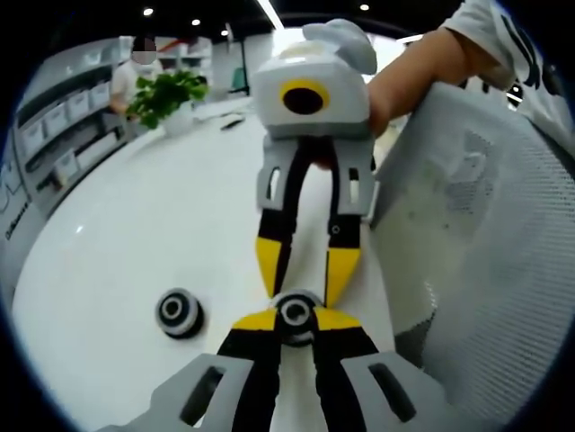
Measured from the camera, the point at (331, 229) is 13 centimetres away.
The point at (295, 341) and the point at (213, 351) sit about 7 centimetres from each other.
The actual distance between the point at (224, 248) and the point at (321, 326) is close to 14 centimetres.
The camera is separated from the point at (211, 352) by 11 centimetres.
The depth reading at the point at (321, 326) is 9 centimetres.
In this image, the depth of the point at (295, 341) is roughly 11 centimetres.
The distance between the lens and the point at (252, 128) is 54 centimetres.
